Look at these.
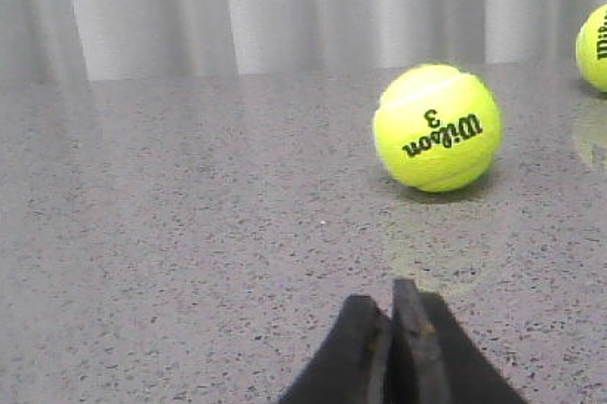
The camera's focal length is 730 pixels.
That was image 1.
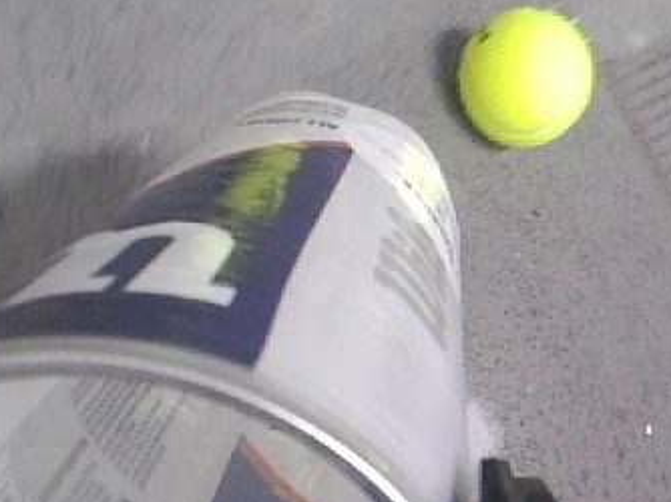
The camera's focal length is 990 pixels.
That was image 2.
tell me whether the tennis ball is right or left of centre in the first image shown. right
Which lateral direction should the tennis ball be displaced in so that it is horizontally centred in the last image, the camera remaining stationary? left
